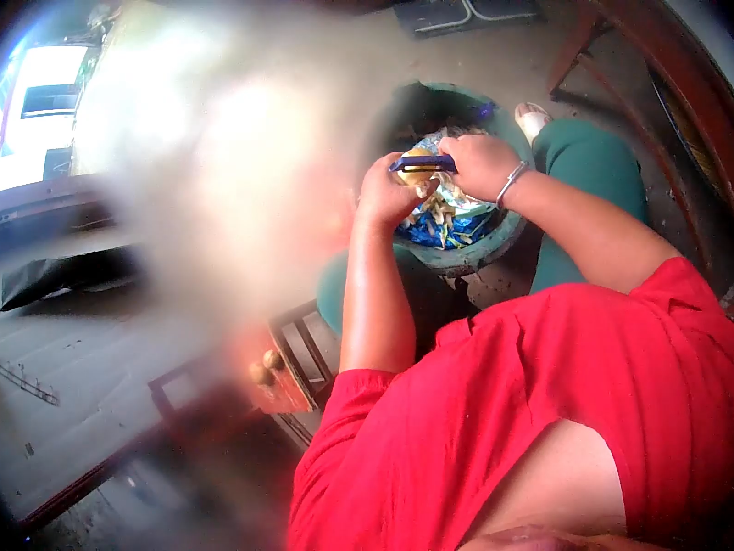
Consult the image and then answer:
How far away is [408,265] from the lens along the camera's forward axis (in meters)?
0.455

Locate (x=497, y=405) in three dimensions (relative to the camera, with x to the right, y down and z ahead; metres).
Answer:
(0.084, 0.084, 0.155)

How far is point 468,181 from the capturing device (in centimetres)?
30.7

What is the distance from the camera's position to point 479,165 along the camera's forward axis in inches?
11.16

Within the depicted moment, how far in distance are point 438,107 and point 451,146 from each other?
0.981 feet

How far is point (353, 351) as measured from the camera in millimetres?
311

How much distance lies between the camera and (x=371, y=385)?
0.280 meters

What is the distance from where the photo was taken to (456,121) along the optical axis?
0.524m

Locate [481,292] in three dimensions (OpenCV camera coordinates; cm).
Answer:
(32.1, 4.6, 75.1)

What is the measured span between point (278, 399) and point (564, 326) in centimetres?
81.1

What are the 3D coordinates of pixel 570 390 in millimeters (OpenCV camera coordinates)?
(127, 71, 132)

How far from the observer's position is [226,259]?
84.2 cm

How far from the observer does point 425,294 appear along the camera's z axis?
45.8cm

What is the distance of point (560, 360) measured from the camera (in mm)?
149
